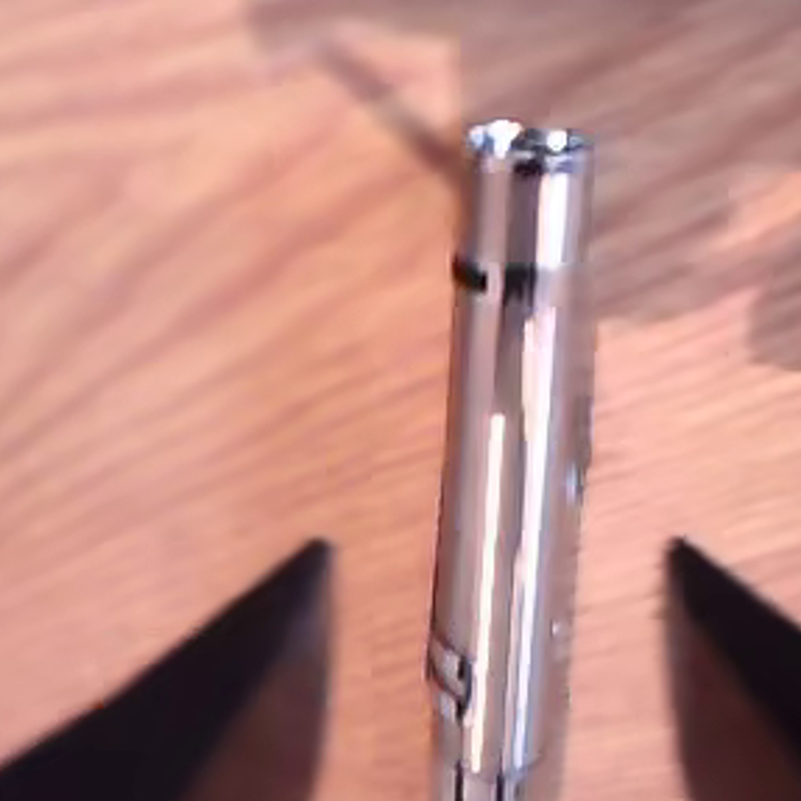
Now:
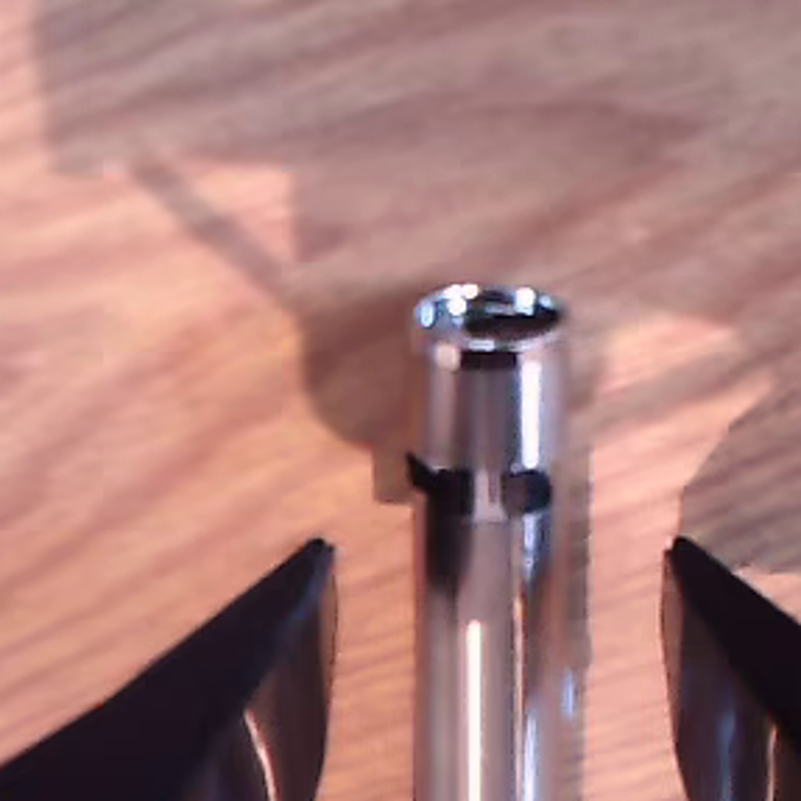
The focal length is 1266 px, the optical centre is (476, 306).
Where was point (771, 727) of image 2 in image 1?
on the gripper
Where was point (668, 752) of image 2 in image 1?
[652, 546]
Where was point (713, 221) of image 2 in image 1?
[719, 75]
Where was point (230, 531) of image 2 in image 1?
[289, 340]
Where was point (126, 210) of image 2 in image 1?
[225, 51]
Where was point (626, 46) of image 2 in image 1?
out of view
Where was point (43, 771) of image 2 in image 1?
on the gripper
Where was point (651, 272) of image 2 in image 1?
[665, 117]
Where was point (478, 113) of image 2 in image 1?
out of view
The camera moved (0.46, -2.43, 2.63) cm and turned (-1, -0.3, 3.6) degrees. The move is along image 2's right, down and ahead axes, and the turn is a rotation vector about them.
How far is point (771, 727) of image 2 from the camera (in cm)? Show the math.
In image 1: it moves with the camera, so can't triangulate
Depth ≈ 9.6 cm
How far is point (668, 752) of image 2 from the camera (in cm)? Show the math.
In image 1: (652, 546)
Lens distortion: small
Without the rotation = (652, 546) rotated by (1, 0.3, -3.6) degrees = (672, 512)
Shift in y = 512 - 752 = -240 px
Pixels from centre = 512 - 306 = 206 px
Depth = (focal length * move down - pixels from centre * move ahead) / shift = (1266 * (-2.43) - 206 * 2.63) / (-240) = (-3076.38 - 541.78) / (-240) = -3618.16 / (-240) = 15.1 cm
